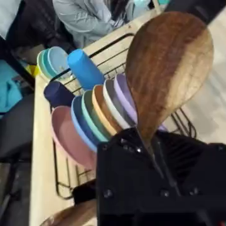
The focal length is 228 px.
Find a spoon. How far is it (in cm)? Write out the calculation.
Pixel: (166, 69)
Endpoints: (133, 99), (202, 22)
Span in the image = √((202 − 133)² + (99 − 22)²) = 103 px
True span ≈ 8.0 cm
Depth = focal length × true span / span in the image = 228 × 8.0 / 103 = 17.7 cm
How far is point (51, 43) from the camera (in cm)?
191.3
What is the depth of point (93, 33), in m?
1.296
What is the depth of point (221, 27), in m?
0.626
